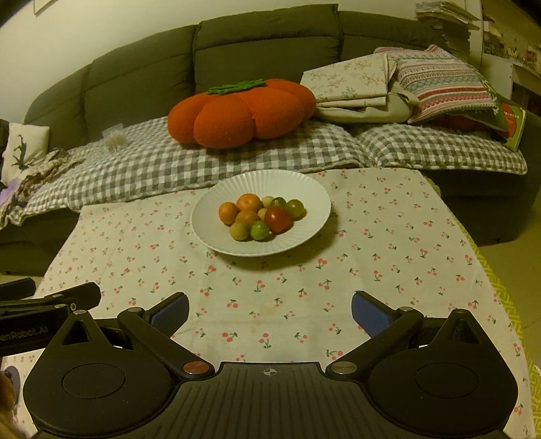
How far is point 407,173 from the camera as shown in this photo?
17.85 inches

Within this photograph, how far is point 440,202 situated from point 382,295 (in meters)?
0.235

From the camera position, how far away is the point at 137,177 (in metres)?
0.514

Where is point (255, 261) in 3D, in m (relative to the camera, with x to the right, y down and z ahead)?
(-0.023, 0.039, 0.350)

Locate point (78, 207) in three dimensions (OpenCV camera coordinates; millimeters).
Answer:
(-508, -69, 521)

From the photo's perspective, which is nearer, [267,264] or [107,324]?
[107,324]

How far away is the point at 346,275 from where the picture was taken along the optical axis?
315 mm

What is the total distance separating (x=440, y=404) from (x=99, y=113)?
1322 mm

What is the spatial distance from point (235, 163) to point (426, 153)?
0.439m

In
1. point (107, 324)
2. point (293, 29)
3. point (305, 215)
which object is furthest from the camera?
point (293, 29)

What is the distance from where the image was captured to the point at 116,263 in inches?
14.84

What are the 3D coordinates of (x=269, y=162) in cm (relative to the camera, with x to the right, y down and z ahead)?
(-0.4, -14.4, 50.4)

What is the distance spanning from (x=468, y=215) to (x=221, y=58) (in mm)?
1048

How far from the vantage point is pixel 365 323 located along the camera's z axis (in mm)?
111

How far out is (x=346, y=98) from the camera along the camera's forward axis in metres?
0.589

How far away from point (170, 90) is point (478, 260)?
1.107 meters

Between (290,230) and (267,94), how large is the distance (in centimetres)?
31.6

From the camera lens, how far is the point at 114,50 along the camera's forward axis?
0.812 meters

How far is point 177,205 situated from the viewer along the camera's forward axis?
48.3 cm

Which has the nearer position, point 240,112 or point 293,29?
point 240,112

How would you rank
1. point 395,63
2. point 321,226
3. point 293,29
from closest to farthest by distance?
1. point 321,226
2. point 395,63
3. point 293,29

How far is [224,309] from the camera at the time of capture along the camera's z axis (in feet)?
0.980

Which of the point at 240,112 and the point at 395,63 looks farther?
the point at 395,63
